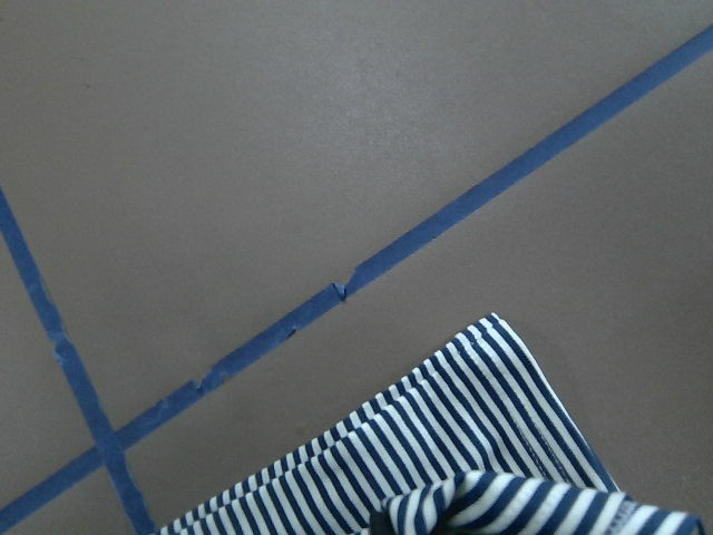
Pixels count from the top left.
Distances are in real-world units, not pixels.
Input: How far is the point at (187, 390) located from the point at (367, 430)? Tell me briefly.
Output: Just about 3.4 inches.
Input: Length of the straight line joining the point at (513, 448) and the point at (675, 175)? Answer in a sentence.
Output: My estimate is 5.5 inches.
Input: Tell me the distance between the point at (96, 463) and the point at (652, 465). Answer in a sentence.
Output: It's about 9.3 inches.
